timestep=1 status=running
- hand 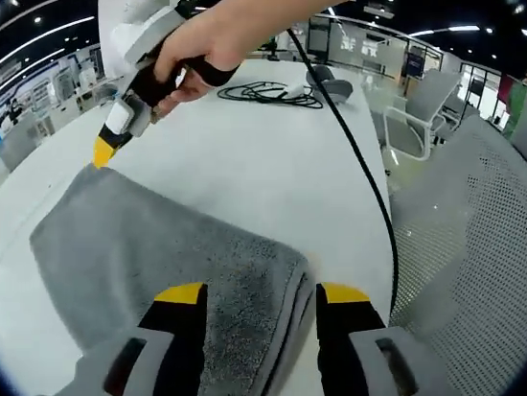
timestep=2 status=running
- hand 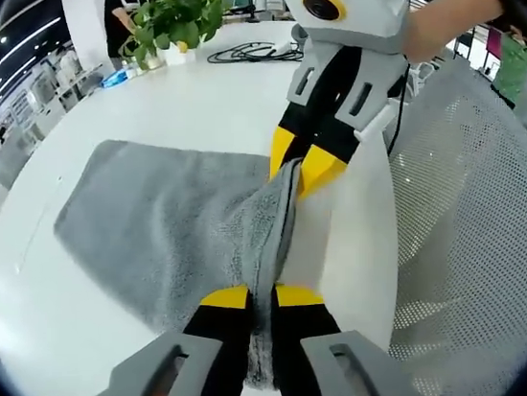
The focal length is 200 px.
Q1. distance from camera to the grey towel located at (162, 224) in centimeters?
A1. 17.8 centimeters

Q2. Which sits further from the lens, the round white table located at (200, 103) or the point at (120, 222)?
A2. The round white table located at (200, 103)

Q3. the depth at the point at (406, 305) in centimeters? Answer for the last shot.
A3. 13.3 centimeters

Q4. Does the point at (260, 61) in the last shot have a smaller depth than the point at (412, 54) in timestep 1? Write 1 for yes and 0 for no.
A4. 1

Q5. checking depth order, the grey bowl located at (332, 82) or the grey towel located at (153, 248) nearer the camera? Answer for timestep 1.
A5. The grey towel

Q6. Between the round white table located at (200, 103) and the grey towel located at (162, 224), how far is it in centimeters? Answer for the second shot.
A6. 26.2 centimeters

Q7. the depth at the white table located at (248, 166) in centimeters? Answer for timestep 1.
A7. 28.4 centimeters

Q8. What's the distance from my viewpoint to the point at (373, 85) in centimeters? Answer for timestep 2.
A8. 10.0 centimeters

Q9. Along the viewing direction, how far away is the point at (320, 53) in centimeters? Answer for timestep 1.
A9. 483.5 centimeters

